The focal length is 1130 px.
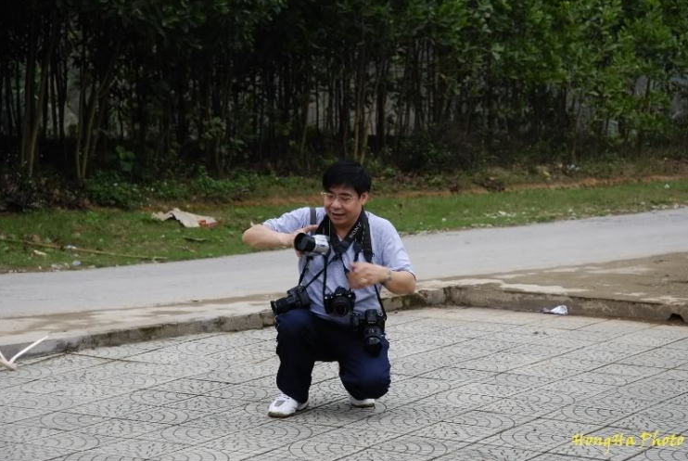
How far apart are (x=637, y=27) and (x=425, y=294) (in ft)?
57.3

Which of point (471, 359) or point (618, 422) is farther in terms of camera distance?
point (471, 359)

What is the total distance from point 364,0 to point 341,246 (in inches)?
560

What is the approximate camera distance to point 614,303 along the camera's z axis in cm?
953

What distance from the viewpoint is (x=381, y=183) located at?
21453 mm

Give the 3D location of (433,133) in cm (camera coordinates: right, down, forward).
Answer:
(184, -200, 2323)

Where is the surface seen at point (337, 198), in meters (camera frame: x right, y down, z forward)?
(-0.04, -0.18, 6.17)

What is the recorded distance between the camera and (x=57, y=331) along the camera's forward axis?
8.23 metres

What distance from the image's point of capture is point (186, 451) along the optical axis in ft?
18.0

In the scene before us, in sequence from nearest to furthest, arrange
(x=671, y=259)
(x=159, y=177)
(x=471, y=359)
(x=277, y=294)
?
1. (x=471, y=359)
2. (x=277, y=294)
3. (x=671, y=259)
4. (x=159, y=177)

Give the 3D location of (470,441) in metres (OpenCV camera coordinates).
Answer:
(0.63, 1.06, 5.68)

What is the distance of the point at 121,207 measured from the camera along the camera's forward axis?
16987 millimetres

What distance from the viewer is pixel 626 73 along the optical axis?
25354 mm

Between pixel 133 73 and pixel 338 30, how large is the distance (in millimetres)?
3851

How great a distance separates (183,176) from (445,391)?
42.3 ft

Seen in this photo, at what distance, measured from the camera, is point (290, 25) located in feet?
64.9

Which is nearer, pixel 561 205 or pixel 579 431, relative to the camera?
pixel 579 431

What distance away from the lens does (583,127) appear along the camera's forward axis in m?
27.1

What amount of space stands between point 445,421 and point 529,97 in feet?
69.2

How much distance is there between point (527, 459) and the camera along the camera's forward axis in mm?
5347

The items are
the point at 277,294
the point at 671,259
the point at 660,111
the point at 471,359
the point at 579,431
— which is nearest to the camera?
the point at 579,431

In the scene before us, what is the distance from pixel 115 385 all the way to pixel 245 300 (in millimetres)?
2983

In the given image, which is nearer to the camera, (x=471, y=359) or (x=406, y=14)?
(x=471, y=359)
